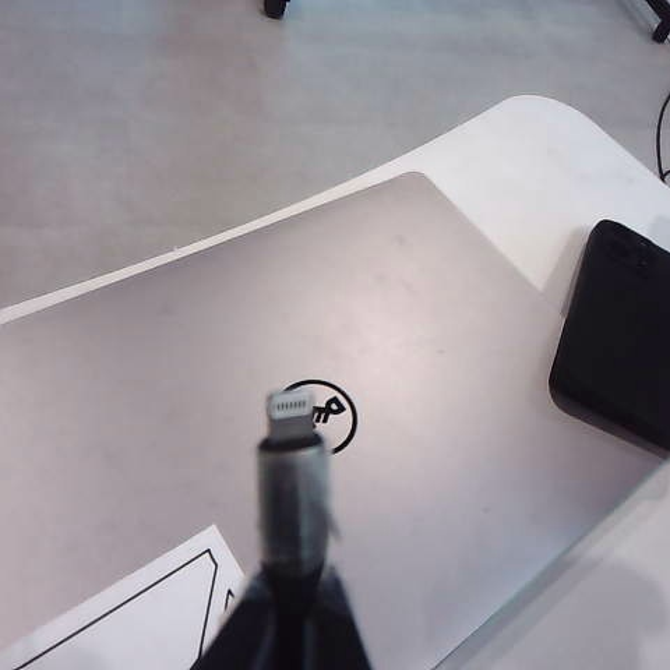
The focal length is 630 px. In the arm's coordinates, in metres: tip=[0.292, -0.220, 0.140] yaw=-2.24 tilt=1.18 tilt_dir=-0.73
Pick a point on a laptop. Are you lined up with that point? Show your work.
Laptop: at (87, 432)
Where the gripper would land, going straight down: (296, 590)
Gap right in the picture ≈ -0.084 m
Gap up in the picture ≈ 0.107 m
Picture right, in the arm's axes = (cos(yaw), sin(yaw)) = (cos(-2.24), sin(-2.24)) = (-0.620, -0.784)
Picture up, in the arm's axes = (-sin(yaw), cos(yaw)) = (0.784, -0.620)
Move = gap right × picture right + gap up × picture up = -0.084 × (-0.620, -0.784) + 0.107 × (0.784, -0.620) = (0.136, 0.000) m
Target = tip + move = (0.292, -0.220) + (0.136, 0.000) = (0.428, -0.220) m
Distance to move = √(0.136² + 0.000²) = 0.136 m
Lined up (within 0.02 m)? 0.136 ≥ 0.02, so no
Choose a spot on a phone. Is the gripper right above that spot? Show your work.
Phone: at (627, 366)
Where the gripper would land, going straight down: (296, 590)
Gap right in the picture ≈ 0.179 m
Gap up in the picture ≈ 0.176 m
Picture right, in the arm's axes = (cos(yaw), sin(yaw)) = (cos(-2.24), sin(-2.24)) = (-0.620, -0.784)
Picture up, in the arm's axes = (-sin(yaw), cos(yaw)) = (0.784, -0.620)
Move = gap right × picture right + gap up × picture up = 0.179 × (-0.620, -0.784) + 0.176 × (0.784, -0.620) = (0.027, -0.249) m
Target = tip + move = (0.292, -0.220) + (0.027, -0.249) = (0.319, -0.469) m
Distance to move = √(0.027² + (-0.249)²) = 0.250 m
Lined up (within 0.02 m)? 0.250 ≥ 0.02, so no
